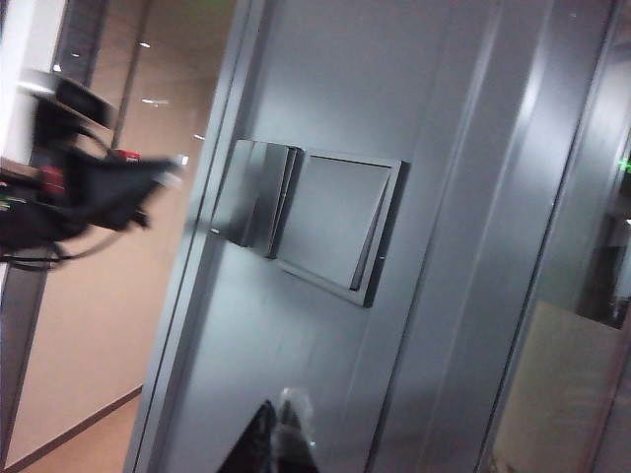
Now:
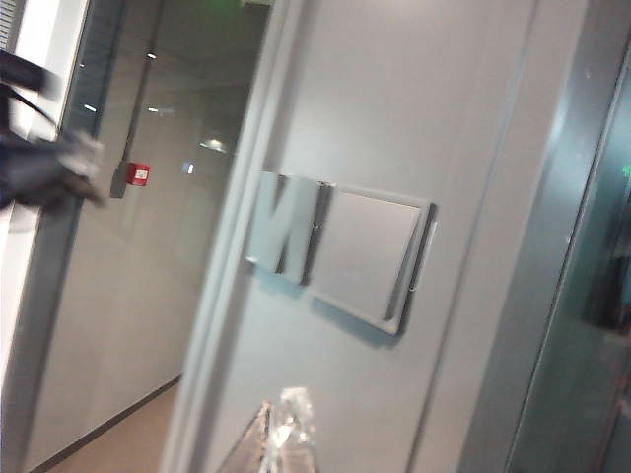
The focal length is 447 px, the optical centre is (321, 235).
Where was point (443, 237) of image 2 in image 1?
[414, 196]
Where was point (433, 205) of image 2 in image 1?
[404, 163]
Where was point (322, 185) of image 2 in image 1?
[291, 150]
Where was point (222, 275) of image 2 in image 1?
[191, 253]
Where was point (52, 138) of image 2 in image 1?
moved
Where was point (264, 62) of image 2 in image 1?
[235, 25]
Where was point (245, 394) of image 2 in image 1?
[213, 378]
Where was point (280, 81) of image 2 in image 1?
[251, 44]
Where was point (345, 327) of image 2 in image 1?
[313, 301]
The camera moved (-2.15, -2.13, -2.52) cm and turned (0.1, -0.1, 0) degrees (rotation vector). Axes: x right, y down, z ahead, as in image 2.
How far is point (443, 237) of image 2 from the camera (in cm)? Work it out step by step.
Match in image 1: (414, 196)
Lens distortion: small
Corrected for the turn = (414, 196) rotated by (-0.1, 0.1, 0) degrees = (415, 197)
Parallax in y = 197 - 237 = -40 px
Pixels from centre = 197 - 235 = -38 px
Depth = (focal length × move down - pixels from centre × move ahead) / parallax = (447 × (-2.13) - (-38) × (-2.52)) / (-40) = (-952.11 - 95.76) / (-40) = -1047.87 / (-40) = 26.2 cm
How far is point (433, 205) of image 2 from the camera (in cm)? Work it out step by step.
Match in image 1: (404, 163)
Lens distortion: small
Corrected for the turn = (404, 163) rotated by (-0.1, 0.1, 0) degrees = (405, 164)
Parallax in y = 164 - 205 = -41 px
Pixels from centre = 164 - 235 = -71 px
Depth = (focal length × move down - pixels from centre × move ahead) / parallax = (447 × (-2.13) - (-71) × (-2.52)) / (-41) = (-952.11 - 178.92) / (-41) = -1131.03 / (-41) = 27.6 cm
